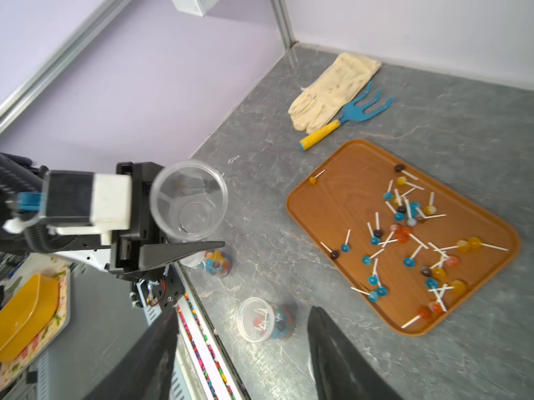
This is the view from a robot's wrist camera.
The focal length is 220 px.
(1) Estimate how far from the lens the scattered candies is.
Solution: approximately 37.3 centimetres
(2) Is the brown tray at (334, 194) still farther away than 20 centimetres along the line the tool tip is pointing? Answer yes or no.
Solution: yes
(3) How far do I shift left or right to line up with the scattered candies?
Solution: right by 26.9 centimetres
(4) I need to line up with the brown tray. How far sideways?
Solution: right by 19.2 centimetres
